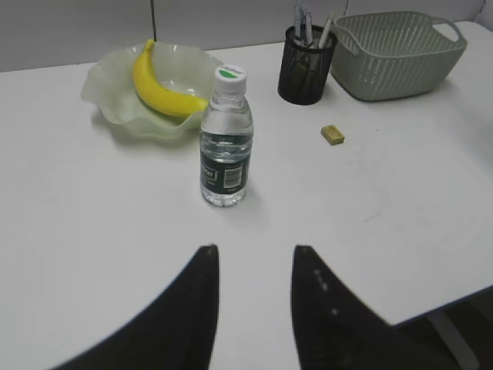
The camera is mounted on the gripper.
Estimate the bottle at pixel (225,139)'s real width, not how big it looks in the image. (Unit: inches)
2.2
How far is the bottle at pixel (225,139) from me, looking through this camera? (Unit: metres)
0.390
